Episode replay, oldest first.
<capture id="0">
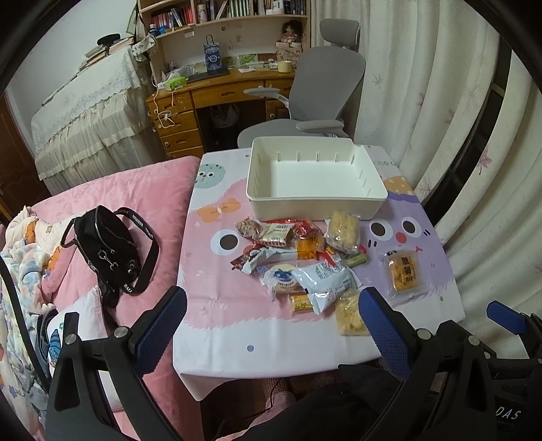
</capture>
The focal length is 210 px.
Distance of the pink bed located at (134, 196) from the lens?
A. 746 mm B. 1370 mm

A

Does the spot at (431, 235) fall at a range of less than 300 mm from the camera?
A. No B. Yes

A

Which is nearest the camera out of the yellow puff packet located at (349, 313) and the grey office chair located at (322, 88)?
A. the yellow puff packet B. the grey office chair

A

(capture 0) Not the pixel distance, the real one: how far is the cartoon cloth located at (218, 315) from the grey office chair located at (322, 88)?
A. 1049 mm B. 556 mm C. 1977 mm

A

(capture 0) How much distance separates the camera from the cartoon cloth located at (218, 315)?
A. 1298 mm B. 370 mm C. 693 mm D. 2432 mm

B

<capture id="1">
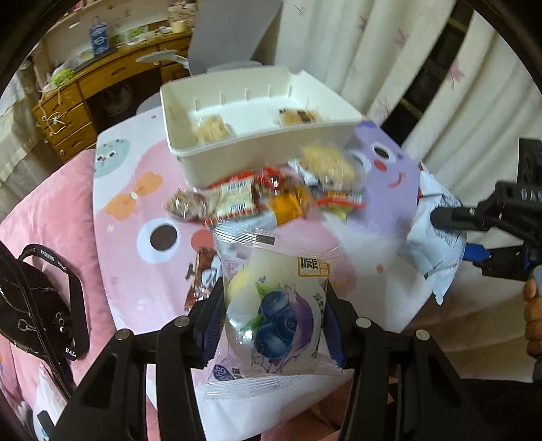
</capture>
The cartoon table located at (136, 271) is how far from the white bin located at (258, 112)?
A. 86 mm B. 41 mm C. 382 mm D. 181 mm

C

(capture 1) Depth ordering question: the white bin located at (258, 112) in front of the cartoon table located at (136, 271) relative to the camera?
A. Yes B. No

B

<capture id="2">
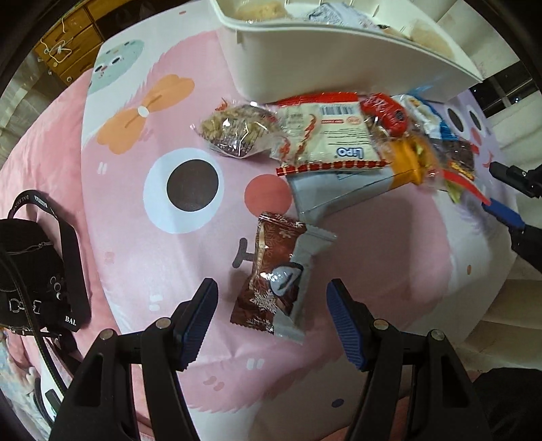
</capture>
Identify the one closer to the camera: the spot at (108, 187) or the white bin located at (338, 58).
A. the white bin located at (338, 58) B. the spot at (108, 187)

A

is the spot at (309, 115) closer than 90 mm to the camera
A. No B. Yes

A

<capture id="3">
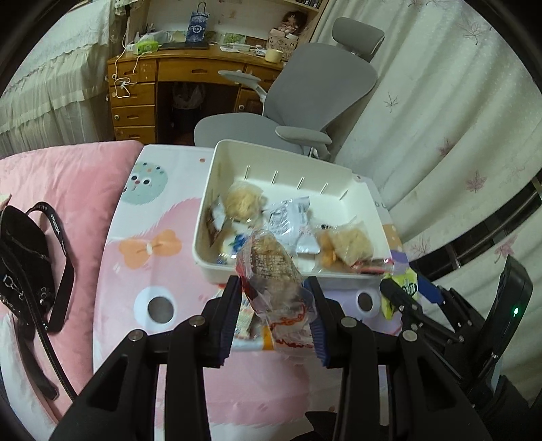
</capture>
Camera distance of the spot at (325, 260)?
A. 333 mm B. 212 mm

A

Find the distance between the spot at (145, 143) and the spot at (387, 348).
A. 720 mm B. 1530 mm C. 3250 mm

B

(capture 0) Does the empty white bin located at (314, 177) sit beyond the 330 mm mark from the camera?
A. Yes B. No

A

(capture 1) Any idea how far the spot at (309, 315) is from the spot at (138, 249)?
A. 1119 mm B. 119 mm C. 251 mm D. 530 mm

C

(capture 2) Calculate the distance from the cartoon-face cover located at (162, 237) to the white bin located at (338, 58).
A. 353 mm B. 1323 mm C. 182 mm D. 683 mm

C

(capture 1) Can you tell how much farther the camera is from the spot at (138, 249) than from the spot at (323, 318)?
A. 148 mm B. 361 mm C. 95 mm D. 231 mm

A

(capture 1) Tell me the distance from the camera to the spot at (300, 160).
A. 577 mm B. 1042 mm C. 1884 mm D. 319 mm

D

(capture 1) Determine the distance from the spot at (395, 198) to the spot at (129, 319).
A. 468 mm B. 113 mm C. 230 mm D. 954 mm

A

